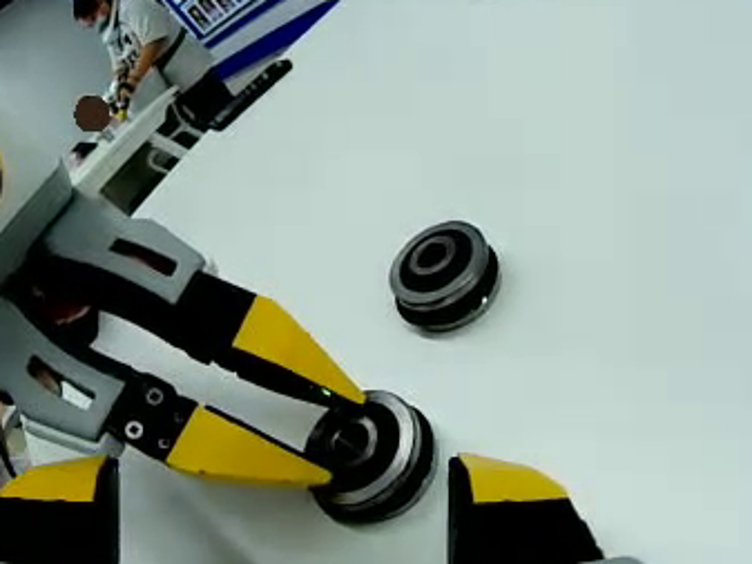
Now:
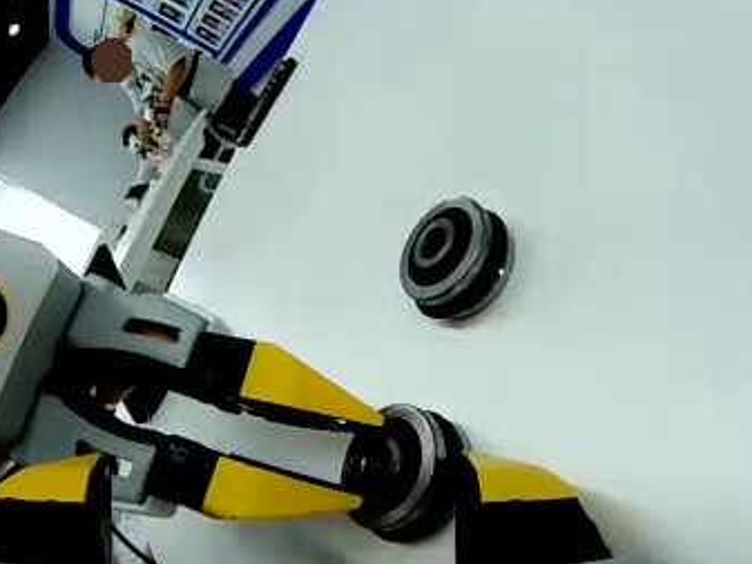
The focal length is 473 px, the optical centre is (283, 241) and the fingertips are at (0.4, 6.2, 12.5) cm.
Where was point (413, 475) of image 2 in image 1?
[387, 460]
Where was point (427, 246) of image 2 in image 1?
[424, 256]
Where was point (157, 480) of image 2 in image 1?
[119, 419]
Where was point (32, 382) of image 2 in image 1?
out of view
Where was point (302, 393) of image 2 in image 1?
[295, 356]
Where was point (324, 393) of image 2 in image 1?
[316, 361]
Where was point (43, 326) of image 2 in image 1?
[24, 223]
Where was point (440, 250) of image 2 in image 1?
[437, 263]
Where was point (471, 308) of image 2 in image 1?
[450, 323]
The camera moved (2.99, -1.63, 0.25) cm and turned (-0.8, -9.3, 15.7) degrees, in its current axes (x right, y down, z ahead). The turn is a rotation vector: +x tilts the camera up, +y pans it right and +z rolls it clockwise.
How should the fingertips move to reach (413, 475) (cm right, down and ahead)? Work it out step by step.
Same point in image 1: (387, 460)
Lens distortion: large, but it mostly cancels out here
Without the rotation = (387, 460) rotated by (0.8, 9.3, -15.7) degrees = (528, 416)
Disparity in x = 528 - 413 = 115 px
Pixels from centre = 528 - 283 = 245 px
Depth = (focal length * move right - pixels from centre * move ahead) / disparity = (473 * 2.99 - 245 * 0.25) / 115 = (1414.27 - 61.25) / 115 = 1353.02 / 115 = 11.8 cm
Right of the camera ~ 3.6 cm
Down from the camera ~ 6.7 cm
Offset = (right, down, depth) - fingertips = (3.6, 6.7, 11.8) - (0.4, 6.2, 12.5) = (3.2, 0.5, -0.7) cm
Between the fingers? maybe
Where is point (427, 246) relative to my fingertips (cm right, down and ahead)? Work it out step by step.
Same point in image 1: (424, 256)
Lens distortion: small
Without the rotation = (424, 256) rotated by (0.8, 9.3, -15.7) degrees = (509, 198)
Disparity in x = 509 - 427 = 82 px
Pixels from centre = 509 - 283 = 226 px
Depth = (focal length * move right - pixels from centre * move ahead) / disparity = (473 * 2.99 - 226 * 0.25) / 82 = (1414.27 - 56.5) / 82 = 1357.77 / 82 = 16.6 cm
Right of the camera ~ 5.2 cm
Down from the camera ~ 0.2 cm
Offset = (right, down, depth) - fingertips = (5.2, 0.2, 16.6) - (0.4, 6.2, 12.5) = (4.8, -6.0, 4.1) cm
Between the fingers? no
